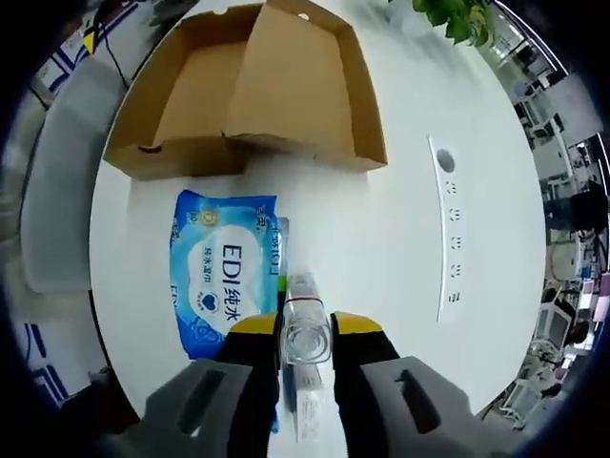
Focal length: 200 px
Input: Depth to the spot at pixel (261, 175), please.
Output: The spot at pixel (261, 175) lies at roughly 22.4 centimeters from the camera.
Input: How far is the spot at pixel (286, 197) from where the picture was taken?
Output: Along the camera's viewing axis, the spot at pixel (286, 197) is 22.3 centimeters out.
Input: Please estimate how far the spot at pixel (286, 197) lies from the spot at pixel (344, 166).
Output: The estimated distance from the spot at pixel (344, 166) to the spot at pixel (286, 197) is 8.0 centimeters.
Input: Which is nearer to the camera, would you say: the spot at pixel (449, 213) or the spot at pixel (236, 133)?
Output: Between the spot at pixel (449, 213) and the spot at pixel (236, 133), the one that comes first in depth is the spot at pixel (236, 133).
Input: ok so the spot at pixel (195, 220) and the spot at pixel (287, 344), which one is further away from the camera in this shot
Output: As for the spot at pixel (195, 220) and the spot at pixel (287, 344), the farther away is the spot at pixel (195, 220).
